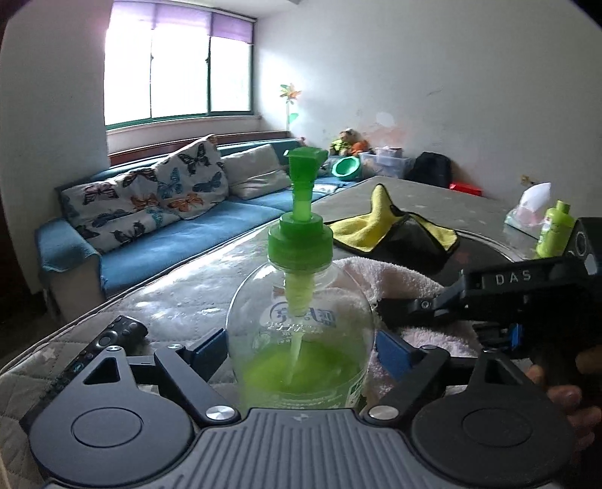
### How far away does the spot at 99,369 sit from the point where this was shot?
Roughly 7.4 centimetres

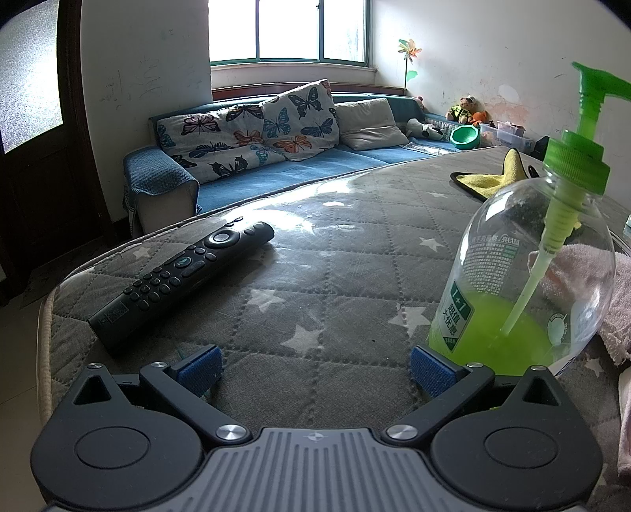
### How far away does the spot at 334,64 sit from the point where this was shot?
Roughly 223.2 centimetres

